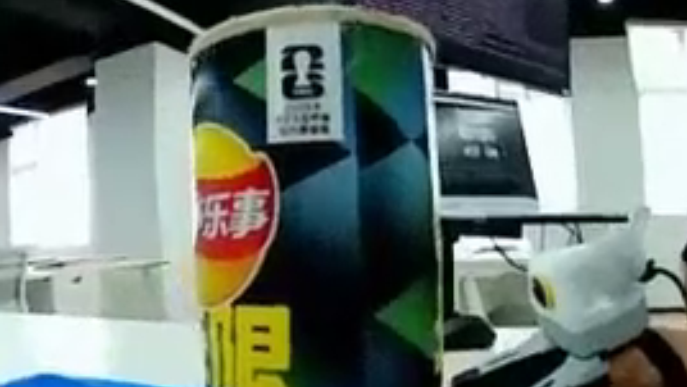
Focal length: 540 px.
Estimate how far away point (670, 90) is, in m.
3.84
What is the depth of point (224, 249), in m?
0.12
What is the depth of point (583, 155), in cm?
414.7
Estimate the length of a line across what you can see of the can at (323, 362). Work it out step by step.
True size ≈ 5.5 cm
Edges: (207, 365), (438, 361)
Size in pixels = √((438 − 207)² + (365 − 361)²) = 231 px
